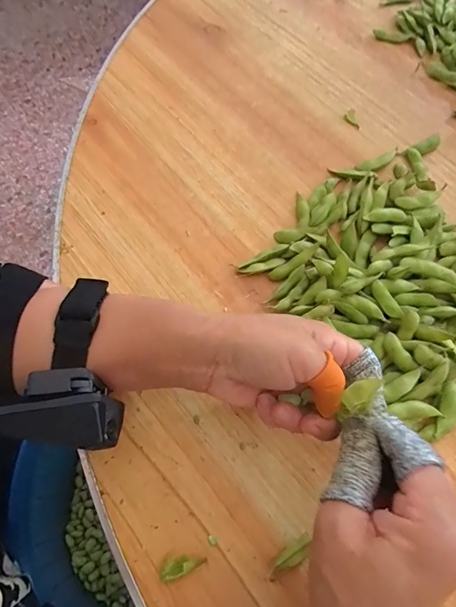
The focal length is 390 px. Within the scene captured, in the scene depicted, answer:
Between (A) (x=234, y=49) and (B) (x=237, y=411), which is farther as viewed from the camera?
(A) (x=234, y=49)

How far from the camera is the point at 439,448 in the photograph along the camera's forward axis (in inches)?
11.08

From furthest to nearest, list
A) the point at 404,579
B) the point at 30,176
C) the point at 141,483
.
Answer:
the point at 30,176, the point at 141,483, the point at 404,579

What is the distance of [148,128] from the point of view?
1.294ft

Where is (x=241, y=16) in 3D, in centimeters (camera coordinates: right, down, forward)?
(1.6, -34.3, 47.1)

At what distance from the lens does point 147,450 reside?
0.275m

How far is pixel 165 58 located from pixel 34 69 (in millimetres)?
1613

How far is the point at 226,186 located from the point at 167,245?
82 millimetres

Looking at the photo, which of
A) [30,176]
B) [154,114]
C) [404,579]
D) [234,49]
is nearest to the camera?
[404,579]

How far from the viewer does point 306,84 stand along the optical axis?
1.396ft

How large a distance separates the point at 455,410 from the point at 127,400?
234 mm

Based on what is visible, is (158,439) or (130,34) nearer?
(158,439)

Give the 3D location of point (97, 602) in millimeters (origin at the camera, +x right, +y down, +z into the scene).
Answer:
(-145, 332, 437)

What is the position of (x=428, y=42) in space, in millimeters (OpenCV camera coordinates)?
(227, -294, 445)

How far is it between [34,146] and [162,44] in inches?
46.51

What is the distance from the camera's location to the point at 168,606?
0.241 meters

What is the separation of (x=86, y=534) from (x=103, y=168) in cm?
40.7

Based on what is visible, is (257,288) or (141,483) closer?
(141,483)

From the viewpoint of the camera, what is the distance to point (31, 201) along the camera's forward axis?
1.294 meters

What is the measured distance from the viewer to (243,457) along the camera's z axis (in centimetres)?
27.4

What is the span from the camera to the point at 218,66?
43.4cm

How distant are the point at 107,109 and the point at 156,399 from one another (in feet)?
0.964

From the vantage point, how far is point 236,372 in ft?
0.722
